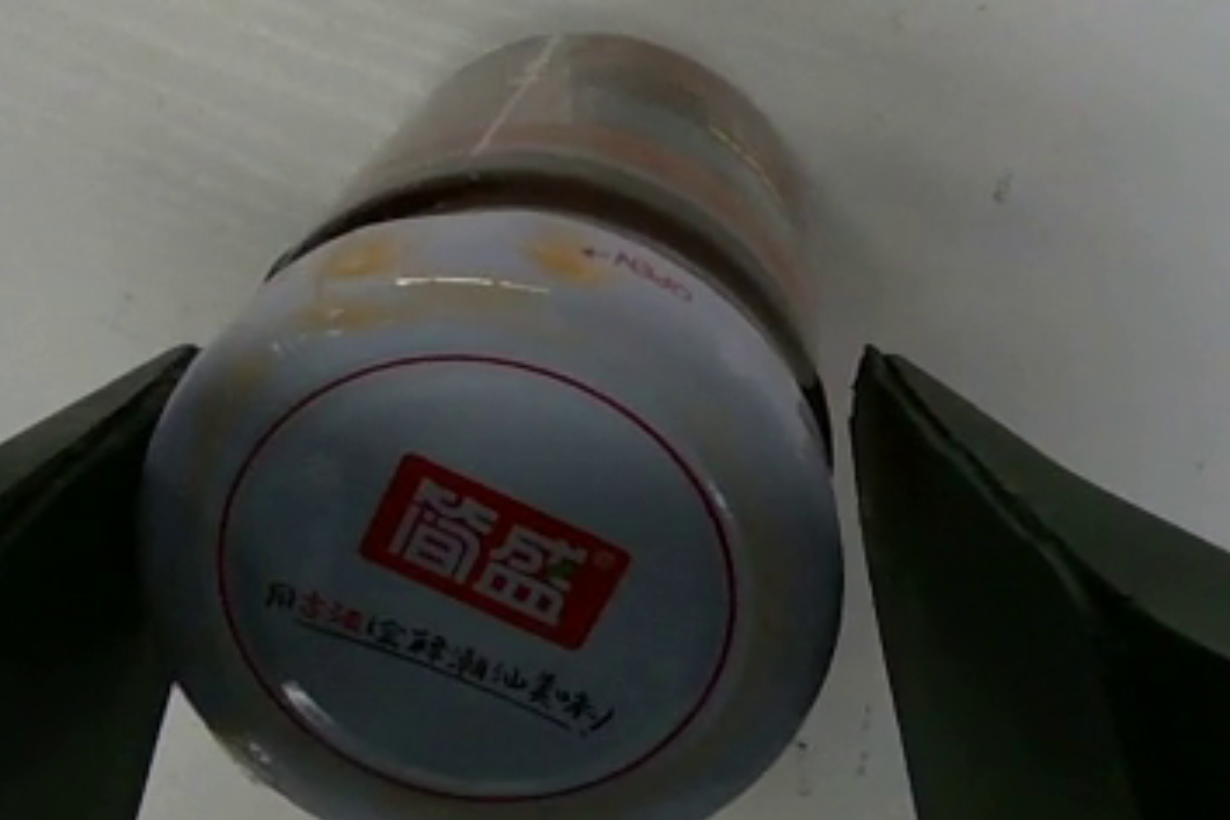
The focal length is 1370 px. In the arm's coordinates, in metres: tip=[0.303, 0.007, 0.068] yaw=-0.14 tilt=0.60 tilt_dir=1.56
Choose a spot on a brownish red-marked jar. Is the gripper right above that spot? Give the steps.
Brownish red-marked jar: at (498, 540)
Going straight down, the gripper lands at: (537, 384)
Gap right in the image: about 0.002 m
Gap up in the image: about 0.002 m
Image right, in the arm's axes = (cos(yaw), sin(yaw)) = (cos(-0.14), sin(-0.14)) = (0.990, -0.140)
Image up, in the arm's axes = (-sin(yaw), cos(yaw)) = (0.140, 0.990)
Move = gap right * image right + gap up * image up = 0.002 * (0.990, -0.140) + 0.002 * (0.140, 0.990) = (0.002, 0.002) m
Target = tip + move = (0.303, 0.007) + (0.002, 0.002) = (0.305, 0.009) m
Distance to move = sqrt(0.002^2 + 0.002^2) = 0.003 m
Lined up (within 0.02 m)? 0.003 < 0.02, so yes
